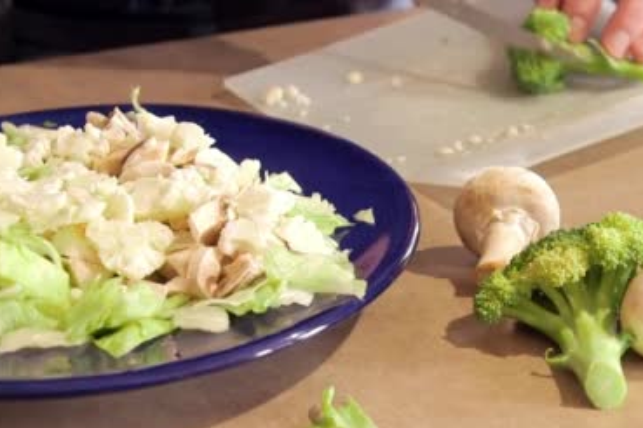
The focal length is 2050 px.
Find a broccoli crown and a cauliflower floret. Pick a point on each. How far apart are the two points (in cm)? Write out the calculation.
Broccoli crown: pixel (577, 296), depth: about 85.8 cm
Cauliflower floret: pixel (131, 246), depth: about 82.2 cm
Difference across the image: about 18.3 cm
Depth difference = 85.8 - 82.2 = 3.6 cm
Straight-line distance = sqrt(difference across the image^2 + depth difference^2) = sqrt(18.3^2 + 3.6^2) = 18.7 cm
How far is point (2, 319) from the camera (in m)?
0.796
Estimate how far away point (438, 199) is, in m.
1.036
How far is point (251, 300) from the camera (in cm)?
81.3
